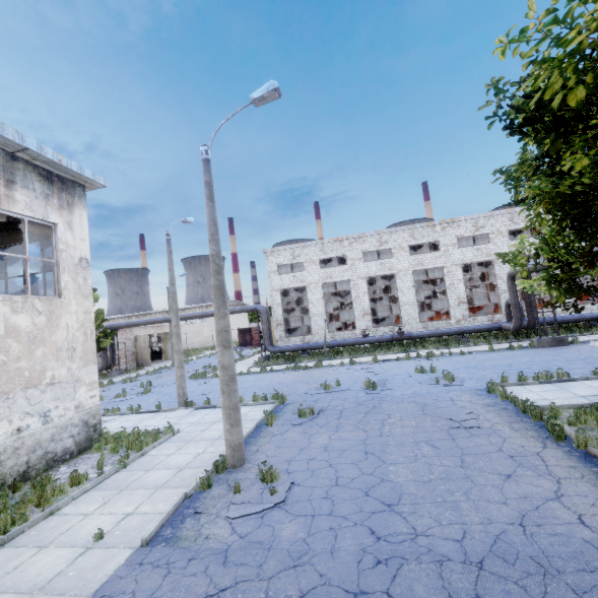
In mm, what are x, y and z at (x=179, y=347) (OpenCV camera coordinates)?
(-5943, 2413, 16477)

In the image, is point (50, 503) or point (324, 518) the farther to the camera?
point (50, 503)

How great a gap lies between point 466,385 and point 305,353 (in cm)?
1662

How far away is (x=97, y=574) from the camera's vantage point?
551cm

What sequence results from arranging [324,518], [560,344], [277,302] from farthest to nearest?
[277,302] > [560,344] > [324,518]

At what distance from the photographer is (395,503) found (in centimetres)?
627

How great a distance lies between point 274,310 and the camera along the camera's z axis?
34.3 metres

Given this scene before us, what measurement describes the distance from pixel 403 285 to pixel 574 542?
91.9ft

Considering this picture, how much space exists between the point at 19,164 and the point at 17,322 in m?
5.05

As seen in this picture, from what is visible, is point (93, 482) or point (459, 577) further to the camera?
point (93, 482)

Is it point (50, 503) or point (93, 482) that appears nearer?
point (50, 503)

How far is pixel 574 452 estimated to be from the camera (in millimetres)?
7196

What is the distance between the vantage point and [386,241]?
3204 cm

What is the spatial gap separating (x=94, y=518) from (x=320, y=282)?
27.7m

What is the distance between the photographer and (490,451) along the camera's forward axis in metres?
7.77

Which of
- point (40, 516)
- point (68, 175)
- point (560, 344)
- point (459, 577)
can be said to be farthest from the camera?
point (560, 344)

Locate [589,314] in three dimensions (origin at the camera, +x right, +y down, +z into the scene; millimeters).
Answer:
(22387, 1157, 24416)

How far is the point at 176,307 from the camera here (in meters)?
16.6

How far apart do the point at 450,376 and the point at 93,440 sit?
14486mm

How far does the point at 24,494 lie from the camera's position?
819 centimetres

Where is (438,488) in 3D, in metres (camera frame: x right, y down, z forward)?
(2.80, 3.79, 6.54)

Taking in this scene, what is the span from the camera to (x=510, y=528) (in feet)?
17.0

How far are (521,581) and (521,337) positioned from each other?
2511cm
